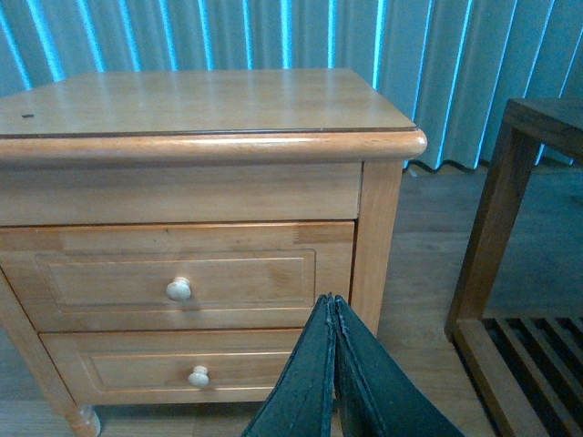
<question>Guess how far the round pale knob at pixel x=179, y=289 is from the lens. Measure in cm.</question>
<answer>37.8 centimetres</answer>
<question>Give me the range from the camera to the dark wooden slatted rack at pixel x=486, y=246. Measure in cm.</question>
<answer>61.9 centimetres</answer>
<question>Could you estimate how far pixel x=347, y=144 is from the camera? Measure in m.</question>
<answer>0.311 metres</answer>
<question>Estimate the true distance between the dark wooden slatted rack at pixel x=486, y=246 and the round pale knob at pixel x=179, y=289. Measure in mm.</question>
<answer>512 millimetres</answer>
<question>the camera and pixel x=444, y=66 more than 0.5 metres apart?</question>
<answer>yep</answer>
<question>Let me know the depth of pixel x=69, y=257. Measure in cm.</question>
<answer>37.4 centimetres</answer>
